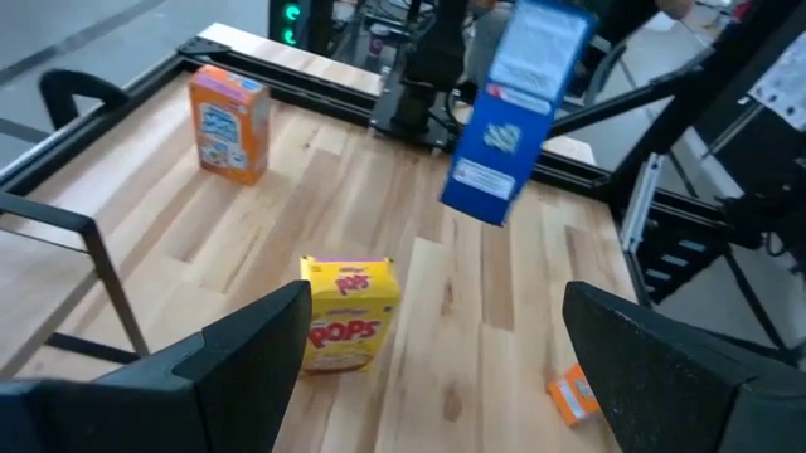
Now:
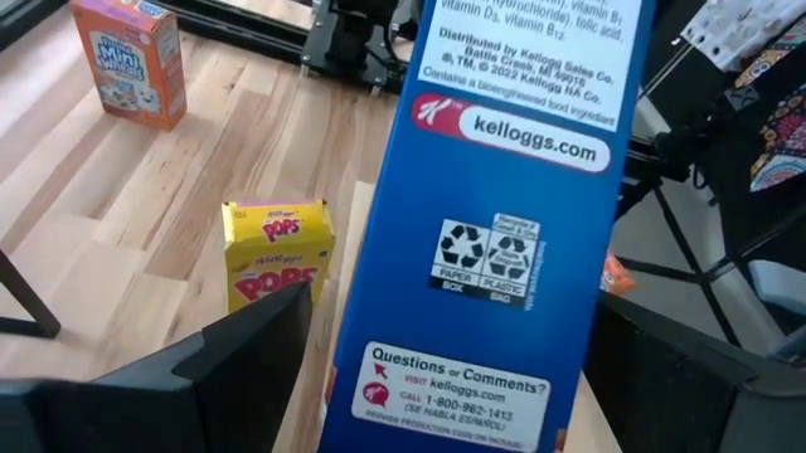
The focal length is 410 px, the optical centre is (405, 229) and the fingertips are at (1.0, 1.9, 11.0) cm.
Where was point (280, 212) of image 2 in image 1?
[351, 268]
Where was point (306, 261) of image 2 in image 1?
[371, 314]
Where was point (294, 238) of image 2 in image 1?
[363, 293]
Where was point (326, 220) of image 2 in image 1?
[393, 278]
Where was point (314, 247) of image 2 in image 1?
[379, 302]
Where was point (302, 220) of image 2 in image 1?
[371, 277]
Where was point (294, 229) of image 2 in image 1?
[363, 285]
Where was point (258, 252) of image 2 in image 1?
[330, 304]
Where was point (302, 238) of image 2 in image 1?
[370, 294]
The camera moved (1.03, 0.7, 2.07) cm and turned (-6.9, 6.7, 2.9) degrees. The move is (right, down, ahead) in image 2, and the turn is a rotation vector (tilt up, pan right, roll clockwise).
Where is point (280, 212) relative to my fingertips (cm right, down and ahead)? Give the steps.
Same point in image 1: (351, 268)
Lens distortion: small
Corrected for the turn = (351, 268) rotated by (6.9, -6.7, -2.9) degrees = (302, 223)
Shift in x = 302 − 280 = 22 px
Pixels from centre = 302 − 405 = -103 px
Depth = (focal length × move right − pixels from centre × move ahead) / shift = (410 × 1.03 − (-103) × 2.07) / 22 = (422.3 − (-213.21)) / 22 = 635.51 / 22 = 28.9 cm
Right of the camera = (x − centre x) × depth / focal length = (280 − 405) × 28.9 / 410 = -8.8 cm
Down from the camera = (y − centre y) × depth / focal length = (212 − 229) × 28.9 / 410 = -1.2 cm
Offset = (right, down, depth) − fingertips = (-8.8, -1.2, 28.9) − (1.0, 1.9, 11.0) = (-9.8, -3.1, 17.9) cm
Would the fingertips close on that exact spot? no
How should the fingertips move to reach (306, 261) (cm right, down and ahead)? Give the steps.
Same point in image 1: (371, 314)
Lens distortion: small
Corrected for the turn = (371, 314) rotated by (6.9, -6.7, -2.9) degrees = (326, 267)
Shift in x = 326 − 306 = 20 px
Pixels from centre = 326 − 405 = -79 px
Depth = (focal length × move right − pixels from centre × move ahead) / shift = (410 × 1.03 − (-79) × 2.07) / 20 = (422.3 − (-163.53)) / 20 = 585.83 / 20 = 29.3 cm
Right of the camera = (x − centre x) × depth / focal length = (306 − 405) × 29.3 / 410 = -7.1 cm
Down from the camera = (y − centre y) × depth / focal length = (261 − 229) × 29.3 / 410 = 2.3 cm
Offset = (right, down, depth) − fingertips = (-7.1, 2.3, 29.3) − (1.0, 1.9, 11.0) = (-8.1, 0.4, 18.3) cm
Would the fingertips close on that exact spot? no
